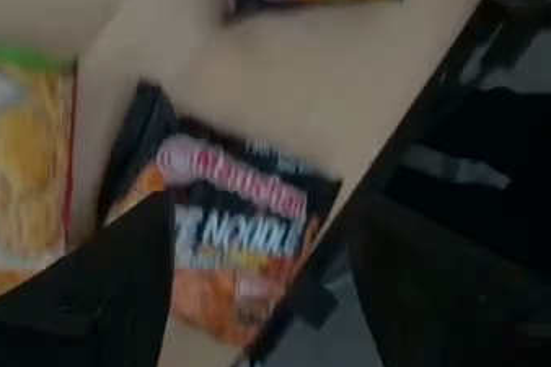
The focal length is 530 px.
Question: Gripper-frame vertical error to the black Fire Noodle packet seen at (232,235)? Answer in cm.
Answer: In the eye-in-hand camera, the up/down gap between the gripper's aim and the black Fire Noodle packet seen at (232,235) is 10.4cm down.

Question: What depth does the camera see the black Fire Noodle packet seen at (232,235) at? Answer in cm.
Answer: The distance from the camera to the black Fire Noodle packet seen at (232,235) is 29.7cm.

Question: How far must I translate sideways so my jaws align with the black Fire Noodle packet seen at (232,235)? Answer in cm.
Answer: Lining my fingers up with the black Fire Noodle packet seen at (232,235) takes a sideways move of 0.3cm to the left.

